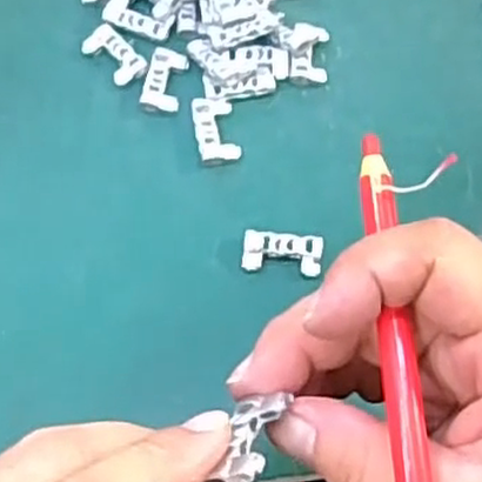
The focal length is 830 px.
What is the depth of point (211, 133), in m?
0.344
